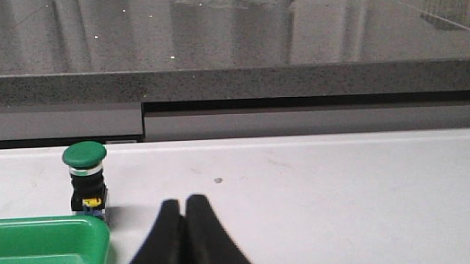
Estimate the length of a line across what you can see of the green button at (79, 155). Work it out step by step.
Actual size ≈ 3.7 cm
Opposite edges: (62, 160), (105, 149)
Size in pixels = √((105 − 62)² + (160 − 149)²) = 44 px
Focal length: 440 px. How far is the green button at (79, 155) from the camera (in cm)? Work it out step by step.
Depth = focal length × actual size ÷ size in pixels = 440 × 3.7 ÷ 44 = 37.0 cm
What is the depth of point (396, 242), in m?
0.383
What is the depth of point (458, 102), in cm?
55.5
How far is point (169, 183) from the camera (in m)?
0.474
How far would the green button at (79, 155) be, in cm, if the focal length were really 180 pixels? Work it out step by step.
Depth = focal length × actual size ÷ size in pixels = 180 × 3.7 ÷ 44 = 15.1 cm
